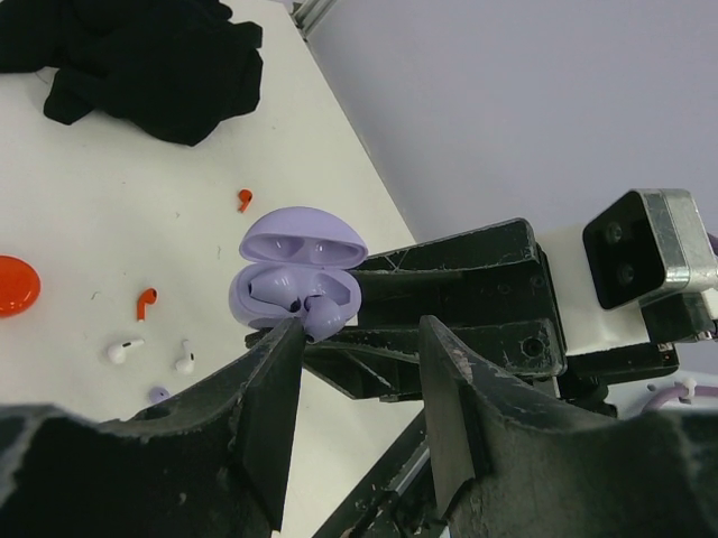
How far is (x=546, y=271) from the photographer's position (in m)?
0.20

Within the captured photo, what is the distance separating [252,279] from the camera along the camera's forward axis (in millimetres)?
153

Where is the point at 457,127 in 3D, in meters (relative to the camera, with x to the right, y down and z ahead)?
(0.155, -0.239, 0.741)

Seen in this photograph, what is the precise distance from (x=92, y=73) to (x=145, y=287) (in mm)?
211

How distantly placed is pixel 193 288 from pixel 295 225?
339 millimetres

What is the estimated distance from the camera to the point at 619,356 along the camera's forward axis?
23.5 centimetres

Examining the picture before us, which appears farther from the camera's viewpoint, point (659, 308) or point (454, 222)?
point (454, 222)

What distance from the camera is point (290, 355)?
0.12 m

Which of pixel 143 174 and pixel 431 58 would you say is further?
pixel 431 58

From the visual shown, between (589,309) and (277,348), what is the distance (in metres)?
0.14

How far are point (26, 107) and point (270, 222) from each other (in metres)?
0.41

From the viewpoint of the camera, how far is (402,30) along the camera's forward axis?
74.3 cm

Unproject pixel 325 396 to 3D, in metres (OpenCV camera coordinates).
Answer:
(-0.047, 0.151, 0.514)

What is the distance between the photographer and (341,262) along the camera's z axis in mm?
170

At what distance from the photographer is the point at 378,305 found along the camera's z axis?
227 mm

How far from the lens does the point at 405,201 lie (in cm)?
84.3

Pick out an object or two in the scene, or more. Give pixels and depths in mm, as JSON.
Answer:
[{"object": "white earbuds", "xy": [121, 351], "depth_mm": 375}, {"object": "red earbuds", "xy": [146, 300], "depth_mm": 408}, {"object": "red disc", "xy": [14, 286], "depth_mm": 333}]
